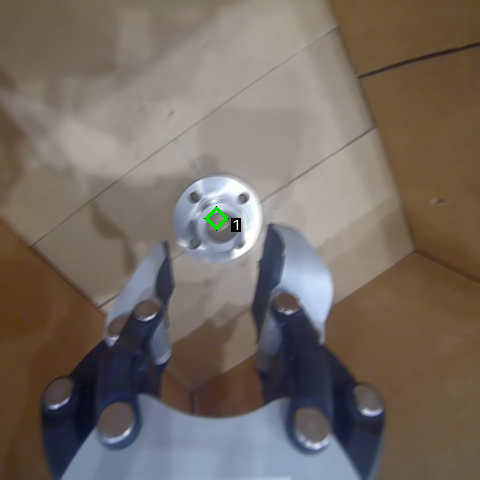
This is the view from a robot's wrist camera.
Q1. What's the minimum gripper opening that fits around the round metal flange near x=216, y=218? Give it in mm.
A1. approximately 59 millimeters

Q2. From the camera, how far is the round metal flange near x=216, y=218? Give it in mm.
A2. approximately 173 millimeters

